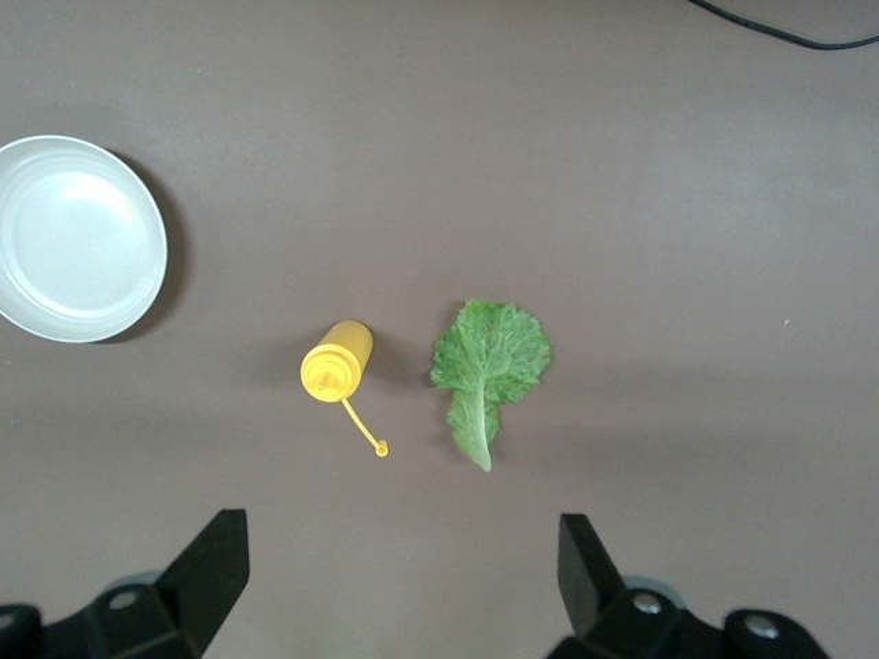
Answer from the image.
- If the image is turned a quarter turn clockwise, does the yellow squeeze bottle at <334, 364> end up lower or higher than the green lettuce leaf?
1. higher
2. lower
- 1
- In a horizontally flipped copy of this photo, is the yellow squeeze bottle at <334, 364> to the left or right of the green lettuce leaf?
1. left
2. right
- 2
